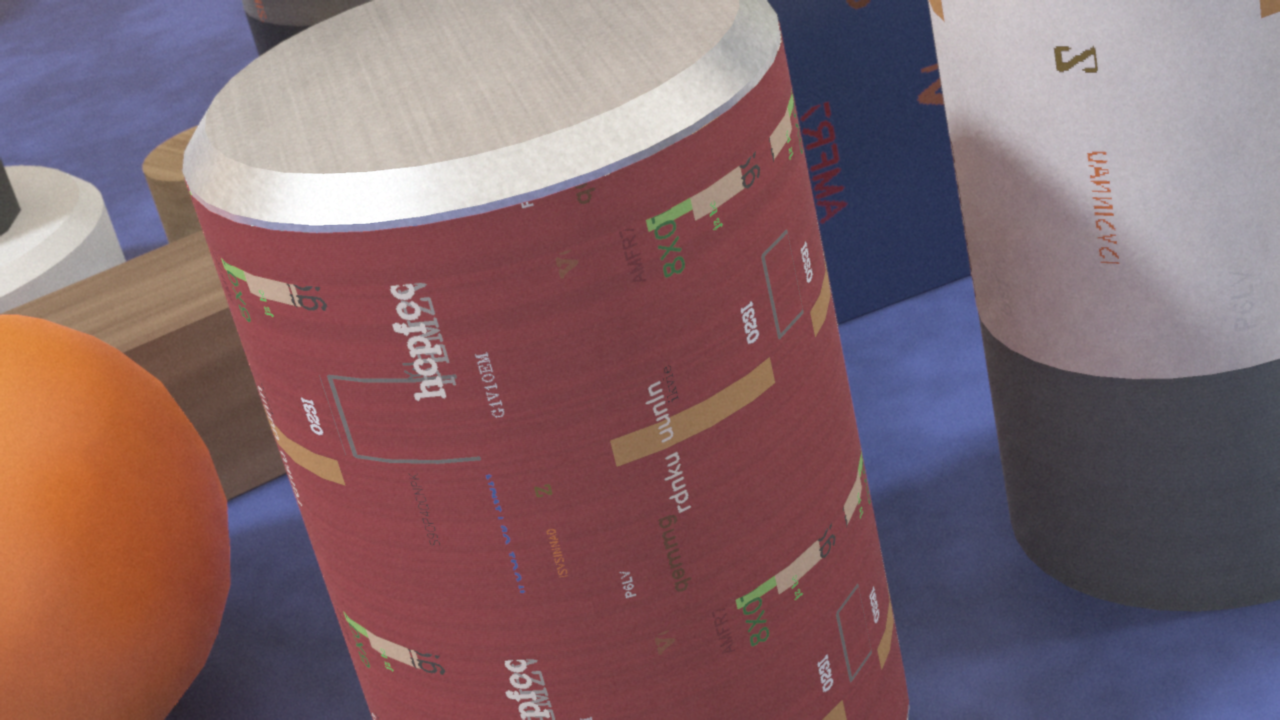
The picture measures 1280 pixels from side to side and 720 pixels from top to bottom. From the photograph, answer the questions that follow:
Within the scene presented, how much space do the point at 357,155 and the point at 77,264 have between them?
229mm

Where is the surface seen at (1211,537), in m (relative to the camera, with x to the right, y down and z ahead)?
(0.082, 0.025, 0.298)

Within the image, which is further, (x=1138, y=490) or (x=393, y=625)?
(x=1138, y=490)

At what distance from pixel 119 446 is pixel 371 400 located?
0.265 feet

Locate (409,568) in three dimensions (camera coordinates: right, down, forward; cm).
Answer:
(-2.7, 2.5, 24.8)

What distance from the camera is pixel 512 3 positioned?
265mm

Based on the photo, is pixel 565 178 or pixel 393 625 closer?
pixel 565 178

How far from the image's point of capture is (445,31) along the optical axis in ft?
0.85

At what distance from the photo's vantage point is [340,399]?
9.39 inches

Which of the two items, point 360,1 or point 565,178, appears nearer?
point 565,178

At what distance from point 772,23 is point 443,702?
0.303ft

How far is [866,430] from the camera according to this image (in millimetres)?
369

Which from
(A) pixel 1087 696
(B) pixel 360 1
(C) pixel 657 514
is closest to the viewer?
(C) pixel 657 514

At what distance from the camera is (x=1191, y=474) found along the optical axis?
0.29 metres

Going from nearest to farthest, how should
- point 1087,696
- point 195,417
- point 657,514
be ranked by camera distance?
point 657,514
point 1087,696
point 195,417

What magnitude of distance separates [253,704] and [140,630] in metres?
0.04

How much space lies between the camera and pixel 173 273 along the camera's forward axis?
1.306ft

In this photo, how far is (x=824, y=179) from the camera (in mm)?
390

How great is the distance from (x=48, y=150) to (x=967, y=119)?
37.6cm

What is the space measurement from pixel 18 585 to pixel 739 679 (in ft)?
0.34

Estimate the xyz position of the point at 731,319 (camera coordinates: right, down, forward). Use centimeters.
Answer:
(1.0, -0.5, 23.8)

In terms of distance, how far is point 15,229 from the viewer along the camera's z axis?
0.45m

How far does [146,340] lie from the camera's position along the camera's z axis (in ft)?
1.23
